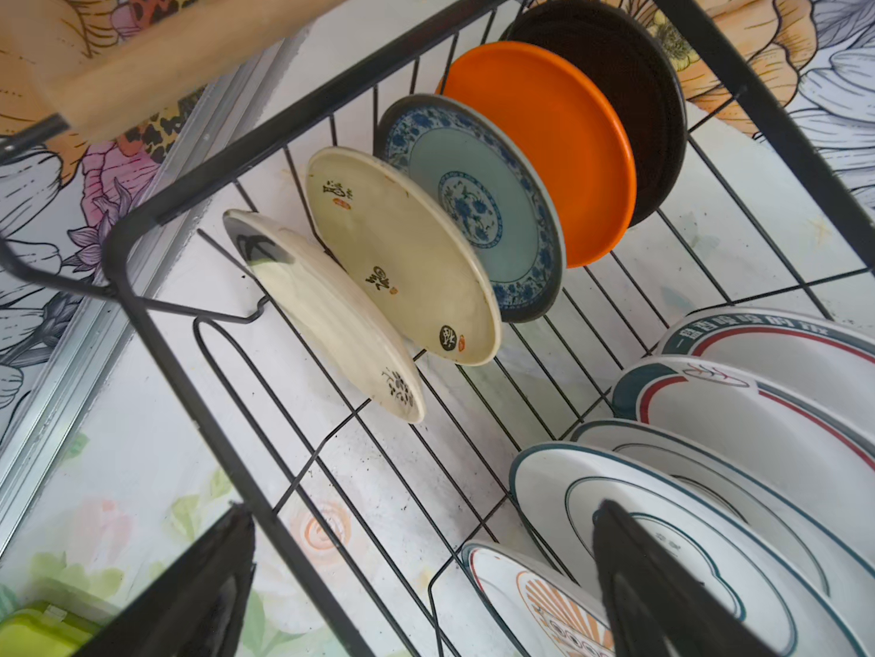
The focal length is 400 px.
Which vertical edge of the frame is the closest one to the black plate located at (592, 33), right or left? right
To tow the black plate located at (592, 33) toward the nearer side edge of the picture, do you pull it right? yes
